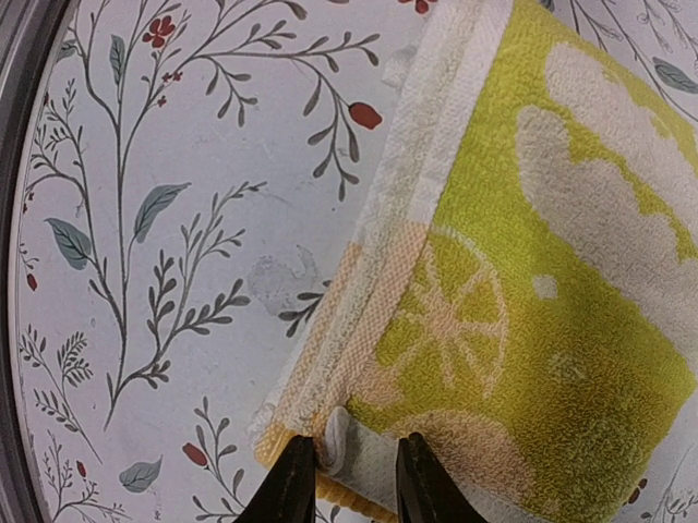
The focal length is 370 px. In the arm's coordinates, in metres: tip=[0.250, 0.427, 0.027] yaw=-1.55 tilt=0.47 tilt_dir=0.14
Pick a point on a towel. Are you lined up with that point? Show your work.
Towel: at (507, 316)
Where the gripper would land: (356, 439)
Error right in the image ~ 0.042 m
Error up in the image ~ 0.035 m
Image right, in the arm's axes = (cos(yaw), sin(yaw)) = (cos(-1.55), sin(-1.55)) = (0.021, -1.000)
Image up, in the arm's axes = (-sin(yaw), cos(yaw)) = (1.000, 0.021)
Move = error right * image right + error up * image up = 0.042 * (0.021, -1.000) + 0.035 * (1.000, 0.021) = (0.036, -0.041) m
New position = tip + move = (0.250, 0.427) + (0.036, -0.041) = (0.286, 0.386) m
Distance to move = sqrt(0.036**2 + (-0.041)**2) = 0.055 m
Lined up (within 0.02 m)? 0.055 >= 0.02, so no
